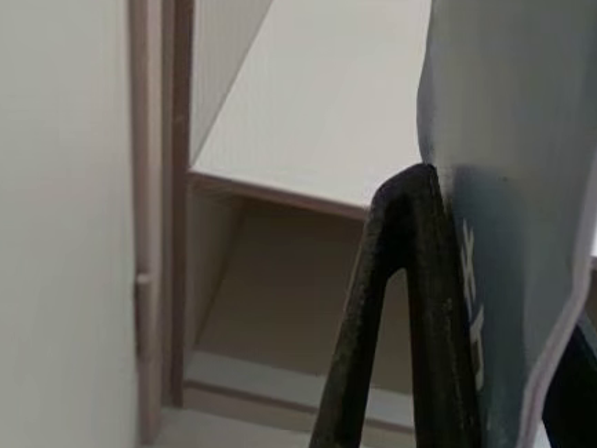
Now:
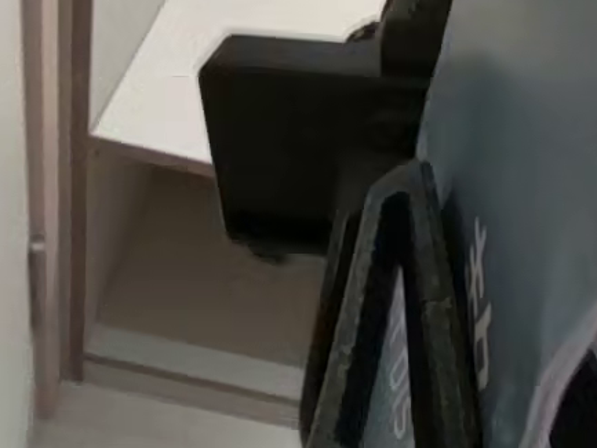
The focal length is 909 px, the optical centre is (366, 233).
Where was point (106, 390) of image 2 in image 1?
[206, 416]
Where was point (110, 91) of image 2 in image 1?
[207, 128]
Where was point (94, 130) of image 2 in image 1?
[193, 166]
